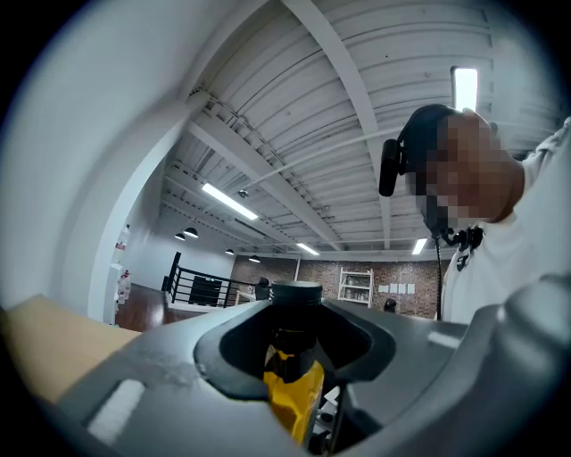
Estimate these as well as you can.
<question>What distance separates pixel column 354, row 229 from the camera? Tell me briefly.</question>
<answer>Pixel column 354, row 229 lies at roughly 3632 mm from the camera.</answer>
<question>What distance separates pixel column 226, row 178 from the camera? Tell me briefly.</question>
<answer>Pixel column 226, row 178 lies at roughly 2602 mm from the camera.</answer>
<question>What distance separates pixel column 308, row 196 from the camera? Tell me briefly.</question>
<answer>Pixel column 308, row 196 lies at roughly 2728 mm from the camera.</answer>
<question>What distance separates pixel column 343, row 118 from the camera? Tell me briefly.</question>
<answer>Pixel column 343, row 118 lies at roughly 1186 mm from the camera.</answer>
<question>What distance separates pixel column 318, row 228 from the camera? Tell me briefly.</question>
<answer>Pixel column 318, row 228 lies at roughly 3205 mm from the camera.</answer>
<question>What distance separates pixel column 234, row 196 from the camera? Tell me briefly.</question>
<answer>Pixel column 234, row 196 lies at roughly 3231 mm from the camera.</answer>
